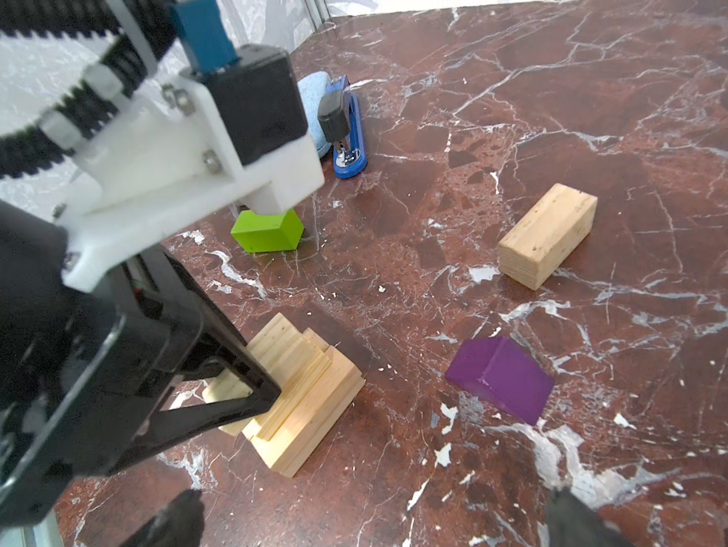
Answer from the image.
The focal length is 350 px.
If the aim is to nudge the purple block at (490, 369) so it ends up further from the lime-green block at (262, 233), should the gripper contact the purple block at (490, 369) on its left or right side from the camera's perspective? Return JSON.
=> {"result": "left"}
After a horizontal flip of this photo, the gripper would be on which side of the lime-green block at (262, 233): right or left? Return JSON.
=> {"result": "left"}
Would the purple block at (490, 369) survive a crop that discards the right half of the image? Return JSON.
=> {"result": "no"}
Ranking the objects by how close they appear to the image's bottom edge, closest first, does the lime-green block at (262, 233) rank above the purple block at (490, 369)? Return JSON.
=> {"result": "no"}
